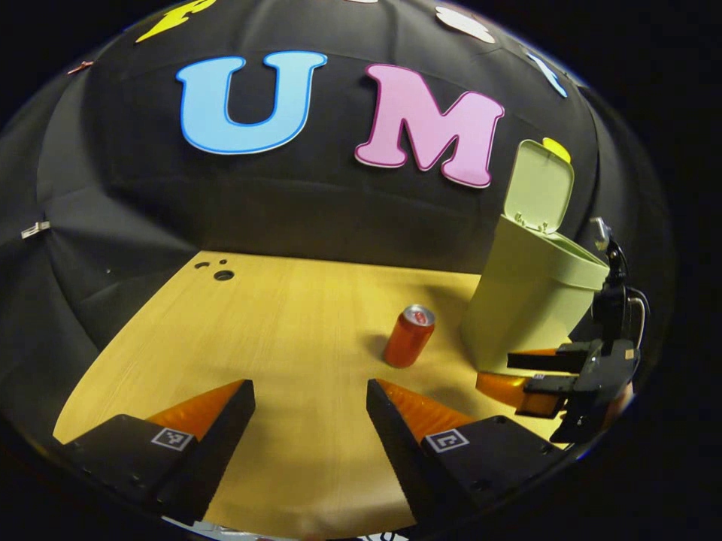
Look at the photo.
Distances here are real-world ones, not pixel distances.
The distance separating the spot at (409, 424) and the spot at (371, 368) is roughly 30.5 centimeters.
Between the spot at (109, 257) and the spot at (283, 213), the distance is 54.7 centimeters.
Seen from the camera, the spot at (125, 294) lies at a depth of 47.4 centimeters.
The depth of the spot at (256, 235) is 59.8 centimeters.
